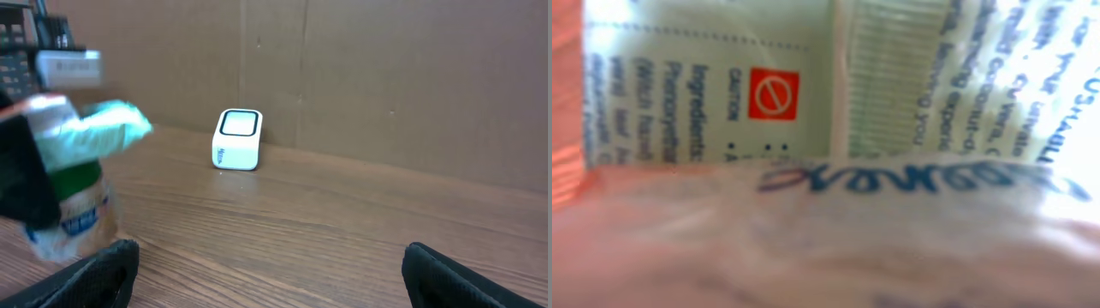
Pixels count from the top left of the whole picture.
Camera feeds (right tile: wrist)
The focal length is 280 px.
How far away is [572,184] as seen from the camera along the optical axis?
200mm

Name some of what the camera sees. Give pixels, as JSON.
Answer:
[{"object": "packet", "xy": [808, 102]}]
